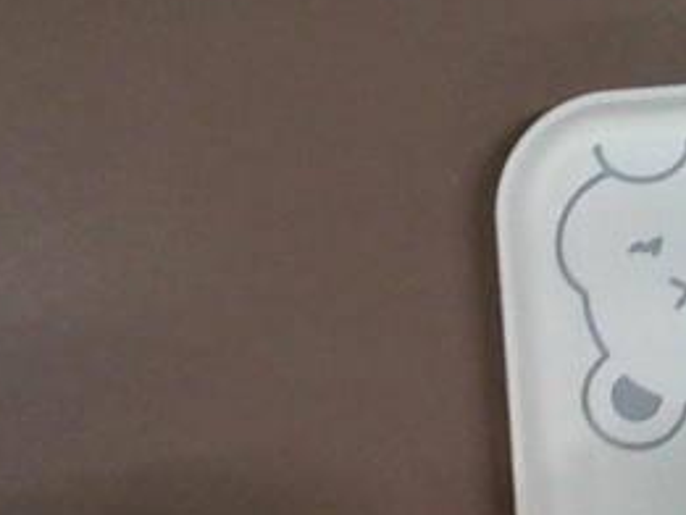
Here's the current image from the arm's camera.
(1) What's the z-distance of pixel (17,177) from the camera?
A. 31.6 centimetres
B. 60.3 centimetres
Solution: A
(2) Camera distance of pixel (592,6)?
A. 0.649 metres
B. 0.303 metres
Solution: B
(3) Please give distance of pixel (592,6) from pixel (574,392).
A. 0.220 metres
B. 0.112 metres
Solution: B
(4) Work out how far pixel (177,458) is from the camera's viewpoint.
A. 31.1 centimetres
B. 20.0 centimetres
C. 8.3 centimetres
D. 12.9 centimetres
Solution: A
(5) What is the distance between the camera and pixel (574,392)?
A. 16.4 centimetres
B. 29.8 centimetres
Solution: B
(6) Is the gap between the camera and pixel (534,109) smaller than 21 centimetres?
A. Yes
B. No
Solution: B
